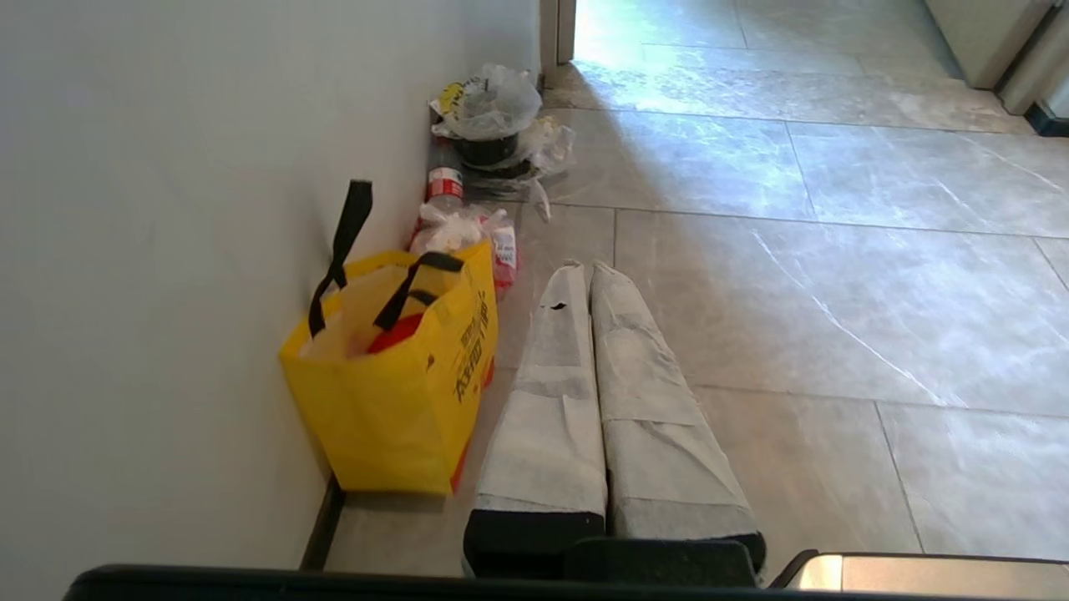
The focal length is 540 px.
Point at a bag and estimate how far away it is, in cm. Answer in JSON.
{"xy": [387, 403], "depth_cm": 58.6}
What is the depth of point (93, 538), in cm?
36.2
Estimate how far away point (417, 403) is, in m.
0.599
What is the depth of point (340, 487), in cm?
73.6
